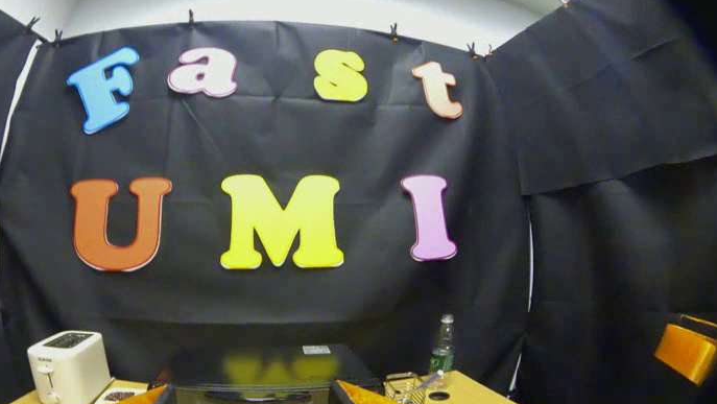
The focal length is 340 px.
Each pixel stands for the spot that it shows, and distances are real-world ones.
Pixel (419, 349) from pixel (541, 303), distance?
It comes to 45.2cm.
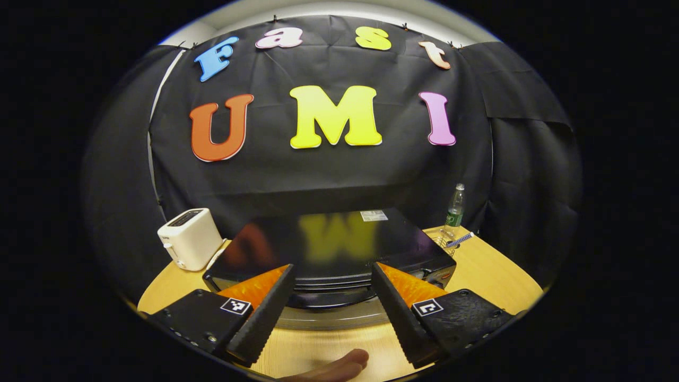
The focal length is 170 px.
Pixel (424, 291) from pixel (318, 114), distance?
It comes to 58.3cm.
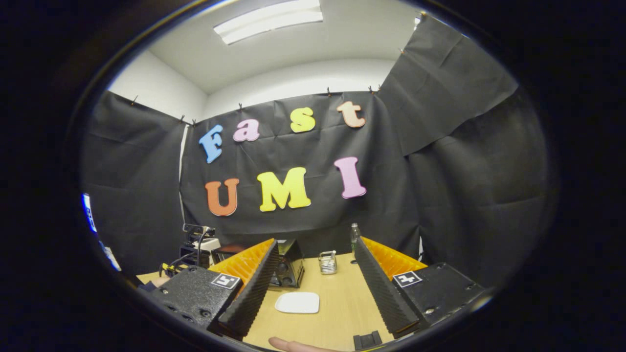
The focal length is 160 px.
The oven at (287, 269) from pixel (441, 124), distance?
It comes to 99.4cm.
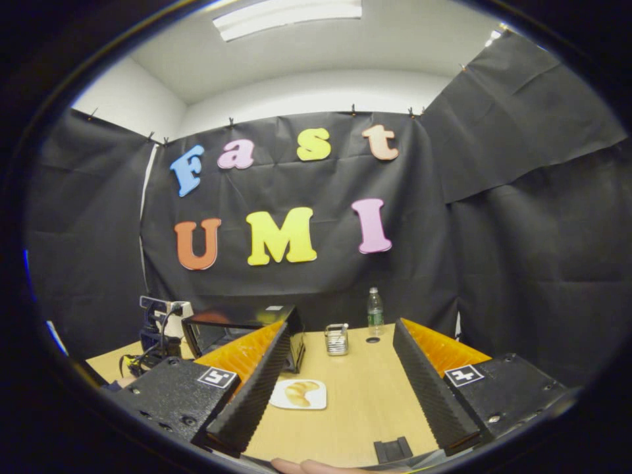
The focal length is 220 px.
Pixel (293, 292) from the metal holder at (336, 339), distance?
It comes to 40.3cm.
